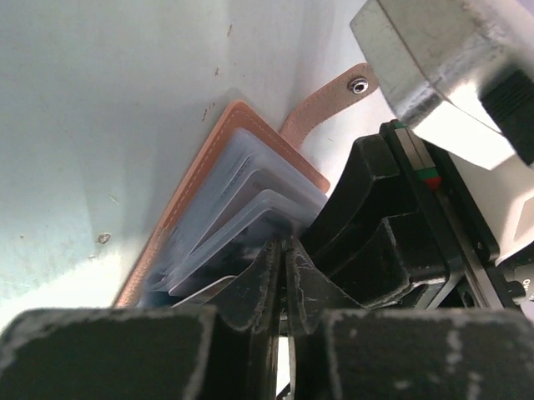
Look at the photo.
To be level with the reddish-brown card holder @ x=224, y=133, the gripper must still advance 3.0 cm.
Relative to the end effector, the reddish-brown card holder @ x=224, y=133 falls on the left.
